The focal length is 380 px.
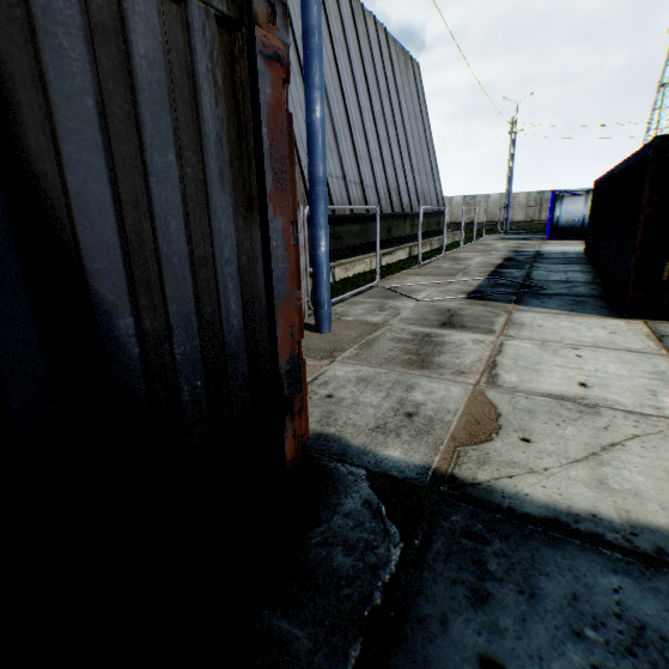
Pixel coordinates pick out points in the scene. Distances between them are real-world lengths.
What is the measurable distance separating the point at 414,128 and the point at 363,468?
23849 mm

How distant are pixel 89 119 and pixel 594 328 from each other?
7.42m

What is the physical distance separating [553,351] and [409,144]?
1918 cm

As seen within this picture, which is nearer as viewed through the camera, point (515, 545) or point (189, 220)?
point (189, 220)

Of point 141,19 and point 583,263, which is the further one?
point 583,263

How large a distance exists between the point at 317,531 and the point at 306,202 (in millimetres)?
10668

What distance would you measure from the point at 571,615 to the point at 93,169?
2883mm

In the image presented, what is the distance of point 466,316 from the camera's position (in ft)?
24.6

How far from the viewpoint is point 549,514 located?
265cm

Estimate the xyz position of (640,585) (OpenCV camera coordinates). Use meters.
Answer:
(1.63, 1.34, 2.15)

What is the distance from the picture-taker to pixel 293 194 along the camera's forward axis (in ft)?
6.95

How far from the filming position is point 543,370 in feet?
16.2

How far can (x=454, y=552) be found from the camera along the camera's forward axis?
2365mm

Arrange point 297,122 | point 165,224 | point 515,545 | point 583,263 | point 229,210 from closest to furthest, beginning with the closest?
point 165,224 → point 229,210 → point 515,545 → point 297,122 → point 583,263

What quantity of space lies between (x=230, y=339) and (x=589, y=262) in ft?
51.4

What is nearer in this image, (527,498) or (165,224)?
(165,224)

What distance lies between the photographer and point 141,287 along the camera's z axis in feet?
4.78

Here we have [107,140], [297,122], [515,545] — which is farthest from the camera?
[297,122]

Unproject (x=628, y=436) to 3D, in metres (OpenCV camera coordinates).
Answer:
(2.59, 0.89, 3.50)

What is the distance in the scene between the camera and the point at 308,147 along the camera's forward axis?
585 cm

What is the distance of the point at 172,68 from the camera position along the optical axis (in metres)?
1.45

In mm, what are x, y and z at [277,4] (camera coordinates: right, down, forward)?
(-283, -1616, 1808)

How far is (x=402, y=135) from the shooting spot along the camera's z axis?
20373 millimetres
